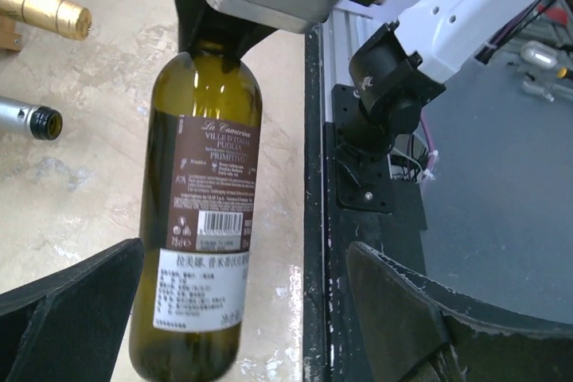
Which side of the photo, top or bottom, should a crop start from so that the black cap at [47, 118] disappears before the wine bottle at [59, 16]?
bottom
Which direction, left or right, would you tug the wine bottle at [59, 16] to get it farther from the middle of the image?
left
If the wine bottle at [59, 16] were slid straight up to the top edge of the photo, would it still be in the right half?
no
